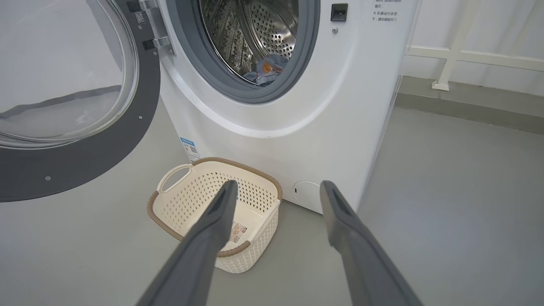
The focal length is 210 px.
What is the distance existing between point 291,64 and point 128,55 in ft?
1.072

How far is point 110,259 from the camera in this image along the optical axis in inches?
20.08

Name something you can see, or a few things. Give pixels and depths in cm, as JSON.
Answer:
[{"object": "white railing", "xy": [467, 55], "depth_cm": 82.1}]

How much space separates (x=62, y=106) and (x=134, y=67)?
144mm

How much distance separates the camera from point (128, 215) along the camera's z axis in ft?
2.006

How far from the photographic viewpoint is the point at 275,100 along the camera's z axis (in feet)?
1.371

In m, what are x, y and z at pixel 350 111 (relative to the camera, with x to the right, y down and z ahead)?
(0.124, -0.061, 0.329)

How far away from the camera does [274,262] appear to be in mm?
465

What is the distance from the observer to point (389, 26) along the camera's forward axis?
243 mm

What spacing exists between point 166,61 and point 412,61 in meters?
1.029

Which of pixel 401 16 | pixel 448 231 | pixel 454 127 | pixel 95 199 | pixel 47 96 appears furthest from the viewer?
pixel 454 127

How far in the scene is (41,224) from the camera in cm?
60.9

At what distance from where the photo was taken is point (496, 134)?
0.794 metres

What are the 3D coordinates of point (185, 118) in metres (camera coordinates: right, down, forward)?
(-0.234, -0.089, 0.585)

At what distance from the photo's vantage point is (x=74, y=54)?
35.5 centimetres

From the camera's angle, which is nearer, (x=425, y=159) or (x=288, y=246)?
(x=288, y=246)

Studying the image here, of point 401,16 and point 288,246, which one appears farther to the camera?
point 288,246

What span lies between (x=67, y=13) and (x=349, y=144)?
51.5cm
